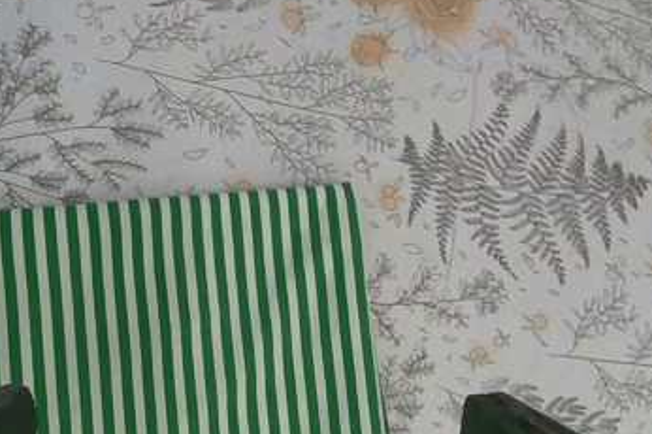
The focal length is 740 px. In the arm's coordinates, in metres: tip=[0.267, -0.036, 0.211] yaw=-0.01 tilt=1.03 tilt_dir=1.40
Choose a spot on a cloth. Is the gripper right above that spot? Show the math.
Cloth: pixel (185, 336)
Where the gripper would land: (145, 408)
Error right in the picture ~ 0.018 m
Error up in the picture ~ 0.033 m
Picture right, in the arm's axes = (cos(yaw), sin(yaw)) = (cos(-0.01), sin(-0.01)) = (1.000, -0.010)
Picture up, in the arm's axes = (-sin(yaw), cos(yaw)) = (0.010, 1.000)
Move = error right * picture right + error up * picture up = 0.018 * (1.000, -0.010) + 0.033 * (0.010, 1.000) = (0.018, 0.033) m
Target = tip + move = (0.267, -0.036) + (0.018, 0.033) = (0.285, -0.003) m
Distance to move = sqrt(0.018**2 + 0.033**2) = 0.038 m
Lined up (within 0.02 m)? 0.038 >= 0.02, so no
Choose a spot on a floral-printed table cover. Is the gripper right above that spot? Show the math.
Floral-printed table cover: pixel (573, 66)
Where the gripper would land: (145, 408)
Error right in the picture ~ 0.242 m
Error up in the picture ~ 0.196 m
Picture right, in the arm's axes = (cos(yaw), sin(yaw)) = (cos(-0.01), sin(-0.01)) = (1.000, -0.010)
Picture up, in the arm's axes = (-sin(yaw), cos(yaw)) = (0.010, 1.000)
Move = error right * picture right + error up * picture up = 0.242 * (1.000, -0.010) + 0.196 * (0.010, 1.000) = (0.244, 0.194) m
Target = tip + move = (0.267, -0.036) + (0.244, 0.194) = (0.511, 0.158) m
Distance to move = sqrt(0.244**2 + 0.194**2) = 0.312 m
Lined up (within 0.02 m)? 0.312 >= 0.02, so no
